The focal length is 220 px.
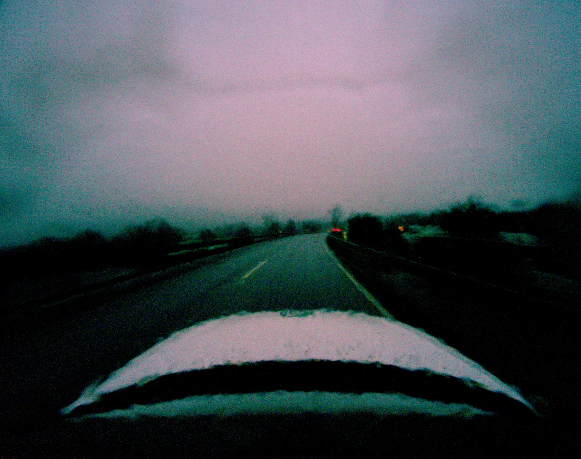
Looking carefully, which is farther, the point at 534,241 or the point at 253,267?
the point at 253,267

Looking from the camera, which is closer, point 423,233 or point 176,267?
point 423,233

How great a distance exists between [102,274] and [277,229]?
30.6 metres

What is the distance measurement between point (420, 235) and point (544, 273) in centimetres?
337

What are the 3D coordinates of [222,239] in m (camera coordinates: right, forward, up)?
(-5.03, 15.14, -0.78)

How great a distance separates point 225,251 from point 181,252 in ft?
8.37

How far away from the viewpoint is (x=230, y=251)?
15156mm

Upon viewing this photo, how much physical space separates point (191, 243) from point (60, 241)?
17.1 feet

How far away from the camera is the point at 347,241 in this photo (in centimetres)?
1349

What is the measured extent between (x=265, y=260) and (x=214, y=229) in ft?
20.4

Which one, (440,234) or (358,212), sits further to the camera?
(358,212)

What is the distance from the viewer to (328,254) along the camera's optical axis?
13.7 m

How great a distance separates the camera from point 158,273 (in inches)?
300

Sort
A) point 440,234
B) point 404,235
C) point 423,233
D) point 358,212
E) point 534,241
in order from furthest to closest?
point 358,212 → point 404,235 → point 423,233 → point 440,234 → point 534,241

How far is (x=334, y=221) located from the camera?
530 inches

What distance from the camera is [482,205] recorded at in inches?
745

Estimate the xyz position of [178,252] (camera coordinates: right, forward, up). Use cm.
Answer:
(-660, 1238, -139)

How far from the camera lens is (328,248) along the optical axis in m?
15.4

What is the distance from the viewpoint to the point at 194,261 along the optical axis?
10089 millimetres

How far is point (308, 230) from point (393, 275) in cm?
5616

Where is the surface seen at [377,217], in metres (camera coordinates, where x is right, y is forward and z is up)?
(17.34, 45.40, 2.24)

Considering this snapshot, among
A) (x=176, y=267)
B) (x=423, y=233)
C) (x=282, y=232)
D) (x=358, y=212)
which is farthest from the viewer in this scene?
(x=358, y=212)

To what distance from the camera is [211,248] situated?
1587 cm
